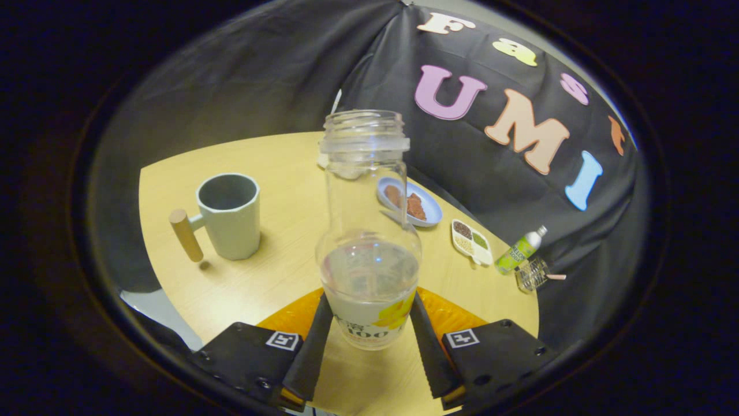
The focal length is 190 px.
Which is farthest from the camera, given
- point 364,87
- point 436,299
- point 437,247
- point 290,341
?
point 364,87

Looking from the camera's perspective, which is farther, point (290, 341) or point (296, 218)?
point (296, 218)

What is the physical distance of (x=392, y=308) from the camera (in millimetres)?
97

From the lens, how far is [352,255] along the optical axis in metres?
0.092

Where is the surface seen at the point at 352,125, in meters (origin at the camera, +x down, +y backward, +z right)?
(-0.045, -0.074, -0.009)

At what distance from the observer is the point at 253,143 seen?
52.2 centimetres

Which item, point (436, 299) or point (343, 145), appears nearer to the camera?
point (343, 145)

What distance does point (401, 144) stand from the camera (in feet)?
0.264

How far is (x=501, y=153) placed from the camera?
608mm

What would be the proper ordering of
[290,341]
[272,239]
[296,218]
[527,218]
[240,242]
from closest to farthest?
[290,341], [240,242], [272,239], [296,218], [527,218]

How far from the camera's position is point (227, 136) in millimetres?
494

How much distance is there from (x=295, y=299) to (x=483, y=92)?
3.185 feet

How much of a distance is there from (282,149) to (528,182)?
37.59 inches

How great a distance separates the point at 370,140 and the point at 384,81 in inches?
40.37

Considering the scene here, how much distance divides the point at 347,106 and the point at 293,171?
0.746m

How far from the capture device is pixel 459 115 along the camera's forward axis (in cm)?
64.5

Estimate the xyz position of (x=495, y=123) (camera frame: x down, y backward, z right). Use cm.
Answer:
(-43.1, -56.7, 50.3)

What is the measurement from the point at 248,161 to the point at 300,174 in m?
0.167

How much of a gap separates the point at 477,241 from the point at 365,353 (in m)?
0.449

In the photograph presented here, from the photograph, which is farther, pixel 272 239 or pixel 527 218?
pixel 527 218

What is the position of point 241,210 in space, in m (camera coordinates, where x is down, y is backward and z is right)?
(-0.006, -0.159, -0.135)

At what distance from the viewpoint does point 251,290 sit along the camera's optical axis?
0.598 feet

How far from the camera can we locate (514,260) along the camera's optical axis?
0.394m
